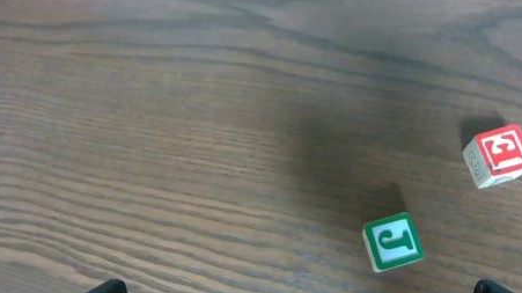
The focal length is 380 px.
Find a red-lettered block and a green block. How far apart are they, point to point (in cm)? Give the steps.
Red-lettered block: pixel (497, 153), depth ~ 24.1 cm
Green block: pixel (389, 233), depth ~ 23.5 cm
Gap in the image plane ~ 8.7 cm
Depth gap = 24.1 - 23.5 = 0.6 cm
Total distance = sqrt(gap in the image plane**2 + depth gap**2) = sqrt(8.7**2 + 0.6**2) = 8.7 cm
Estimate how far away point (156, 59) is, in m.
0.336
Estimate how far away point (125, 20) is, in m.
0.355
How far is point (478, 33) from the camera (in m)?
0.302
